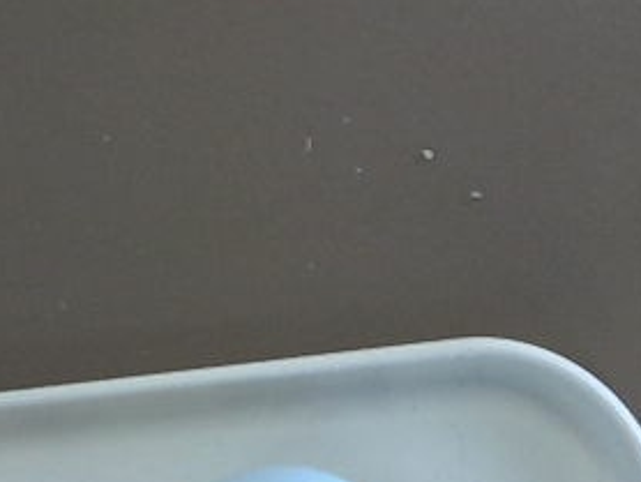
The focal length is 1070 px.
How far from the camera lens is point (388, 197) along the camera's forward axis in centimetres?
22.2

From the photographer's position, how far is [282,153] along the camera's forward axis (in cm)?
22.6

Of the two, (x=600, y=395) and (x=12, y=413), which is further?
(x=12, y=413)

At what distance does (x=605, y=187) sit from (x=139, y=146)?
99 millimetres

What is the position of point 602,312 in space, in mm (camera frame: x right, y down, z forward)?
(57, 14, 215)

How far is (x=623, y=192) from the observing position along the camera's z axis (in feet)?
0.704

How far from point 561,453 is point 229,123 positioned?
97 millimetres

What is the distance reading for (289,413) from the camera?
0.733 ft

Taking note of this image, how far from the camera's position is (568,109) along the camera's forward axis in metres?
0.216

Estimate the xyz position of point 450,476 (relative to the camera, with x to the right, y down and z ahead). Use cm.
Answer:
(2.6, 4.8, 21.8)

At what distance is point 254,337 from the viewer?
227 millimetres

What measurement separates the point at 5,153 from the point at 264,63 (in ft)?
0.199

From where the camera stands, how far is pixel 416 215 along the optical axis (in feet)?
0.726

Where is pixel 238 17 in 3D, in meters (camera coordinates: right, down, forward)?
(-0.018, -0.048, 0.227)

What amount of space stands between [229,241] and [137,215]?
0.021m

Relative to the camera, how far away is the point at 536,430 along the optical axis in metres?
0.215

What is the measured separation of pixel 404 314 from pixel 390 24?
0.061m

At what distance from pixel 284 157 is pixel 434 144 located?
3.2 cm

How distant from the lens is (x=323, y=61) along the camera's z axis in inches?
8.84

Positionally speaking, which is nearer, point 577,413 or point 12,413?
point 577,413
